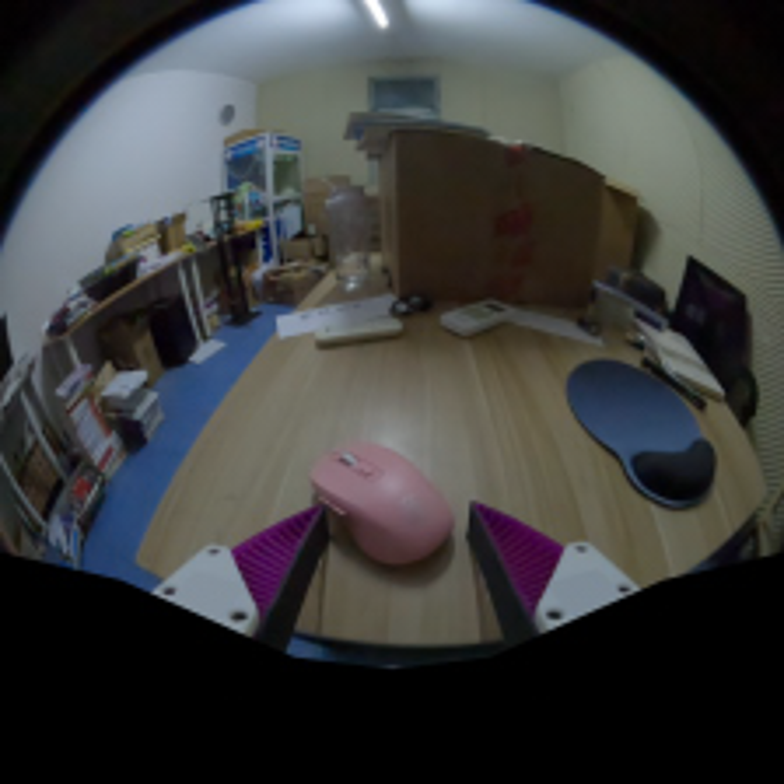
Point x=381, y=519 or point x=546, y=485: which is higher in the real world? Point x=381, y=519 is higher.
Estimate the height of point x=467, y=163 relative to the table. Its height is 9.9 in.
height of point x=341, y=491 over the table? It's 1.5 in up.
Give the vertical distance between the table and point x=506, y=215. Its height is 6.5 in.
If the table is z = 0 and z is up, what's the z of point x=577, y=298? Its height is 0.8 in.
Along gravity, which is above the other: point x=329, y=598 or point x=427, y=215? Point x=427, y=215 is higher.
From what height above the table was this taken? It's 7.5 in up.
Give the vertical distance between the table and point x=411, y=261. Its height is 2.9 in.
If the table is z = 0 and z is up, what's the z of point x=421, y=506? Its height is 1.4 in.
